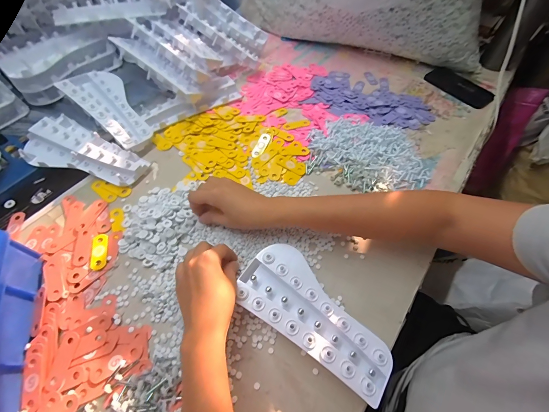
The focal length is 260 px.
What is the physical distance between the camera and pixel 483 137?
59.2 centimetres

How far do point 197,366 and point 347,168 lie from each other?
41.7cm

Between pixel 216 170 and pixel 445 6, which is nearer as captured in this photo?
pixel 216 170

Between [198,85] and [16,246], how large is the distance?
429 millimetres

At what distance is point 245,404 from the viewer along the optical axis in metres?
0.335

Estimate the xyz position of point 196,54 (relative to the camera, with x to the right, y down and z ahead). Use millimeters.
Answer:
(-163, -315, 542)

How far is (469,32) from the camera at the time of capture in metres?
0.657

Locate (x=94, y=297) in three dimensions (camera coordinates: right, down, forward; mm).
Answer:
(-277, 140, 401)

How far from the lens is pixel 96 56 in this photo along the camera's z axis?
2.081 ft

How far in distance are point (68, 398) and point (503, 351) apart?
0.524m

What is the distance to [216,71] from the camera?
62.0 centimetres

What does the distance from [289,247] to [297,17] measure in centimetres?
64.9

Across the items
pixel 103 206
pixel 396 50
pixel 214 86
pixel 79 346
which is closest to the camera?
pixel 79 346

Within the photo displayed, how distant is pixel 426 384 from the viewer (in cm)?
34.8

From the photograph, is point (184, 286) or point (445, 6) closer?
point (184, 286)

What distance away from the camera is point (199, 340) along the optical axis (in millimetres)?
282

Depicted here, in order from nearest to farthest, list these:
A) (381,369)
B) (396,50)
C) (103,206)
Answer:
(381,369) < (103,206) < (396,50)

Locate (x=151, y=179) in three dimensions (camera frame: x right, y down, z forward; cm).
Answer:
(-24.4, -5.3, 51.9)

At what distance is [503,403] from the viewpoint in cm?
25.3

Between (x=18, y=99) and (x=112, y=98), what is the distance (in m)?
0.194

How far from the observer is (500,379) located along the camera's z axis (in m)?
0.264

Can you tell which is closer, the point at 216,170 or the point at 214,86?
the point at 216,170

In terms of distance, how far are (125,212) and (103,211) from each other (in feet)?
0.136
